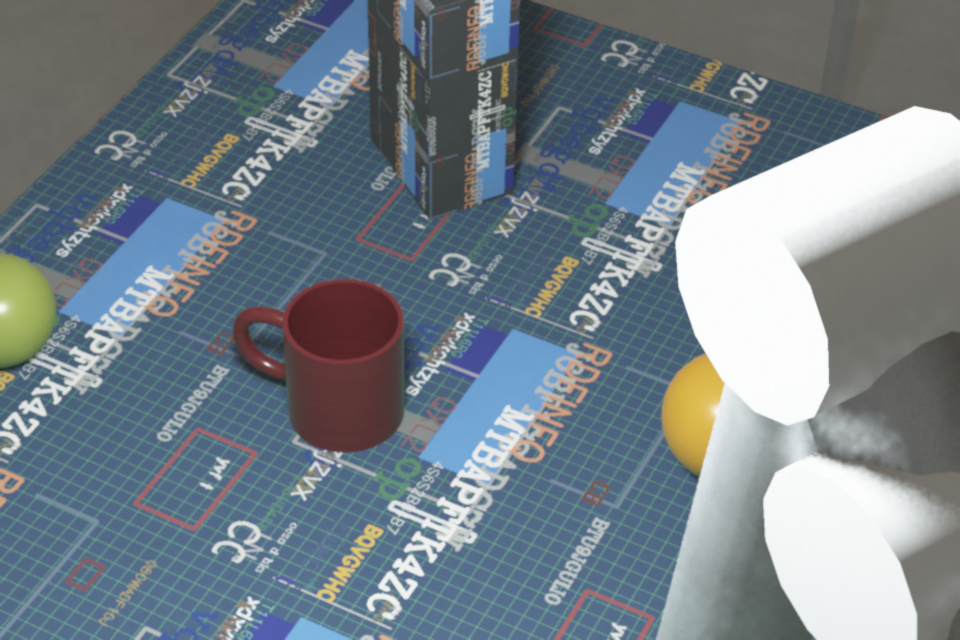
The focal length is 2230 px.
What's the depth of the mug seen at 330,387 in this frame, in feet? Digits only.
4.2
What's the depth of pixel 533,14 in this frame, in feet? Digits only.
5.3
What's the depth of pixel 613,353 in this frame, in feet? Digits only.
4.5
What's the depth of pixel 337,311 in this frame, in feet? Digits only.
4.4
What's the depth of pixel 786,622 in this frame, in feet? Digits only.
3.0
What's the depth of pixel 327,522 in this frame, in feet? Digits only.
4.2
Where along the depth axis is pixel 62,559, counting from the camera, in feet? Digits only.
4.1
